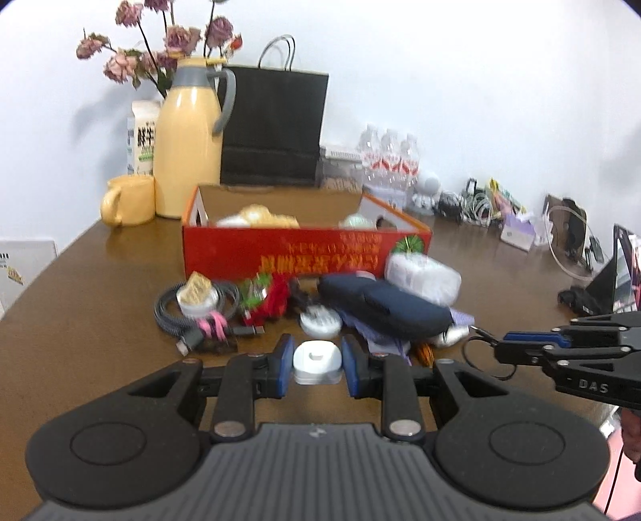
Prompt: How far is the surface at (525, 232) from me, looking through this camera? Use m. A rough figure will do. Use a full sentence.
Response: The depth of the surface at (525, 232) is 0.69 meters.

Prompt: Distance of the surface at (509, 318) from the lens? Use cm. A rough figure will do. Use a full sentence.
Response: The surface at (509, 318) lies at roughly 35 centimeters from the camera.

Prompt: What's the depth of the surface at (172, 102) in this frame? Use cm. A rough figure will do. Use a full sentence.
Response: Measured from the camera, the surface at (172, 102) is 44 centimeters away.

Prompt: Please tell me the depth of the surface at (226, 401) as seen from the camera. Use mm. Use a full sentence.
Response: From where the picture was taken, the surface at (226, 401) is about 70 millimeters away.

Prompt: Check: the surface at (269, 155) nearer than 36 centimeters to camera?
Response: no

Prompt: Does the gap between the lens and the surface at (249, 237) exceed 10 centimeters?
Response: yes

